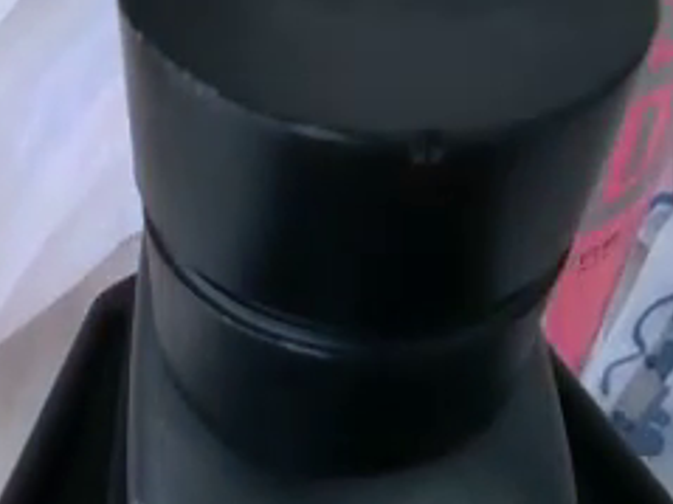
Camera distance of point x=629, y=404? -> ~0.209 m
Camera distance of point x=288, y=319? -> ~0.062 m
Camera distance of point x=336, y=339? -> ~0.062 m
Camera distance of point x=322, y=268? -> ~0.058 m
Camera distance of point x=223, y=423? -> ~0.072 m
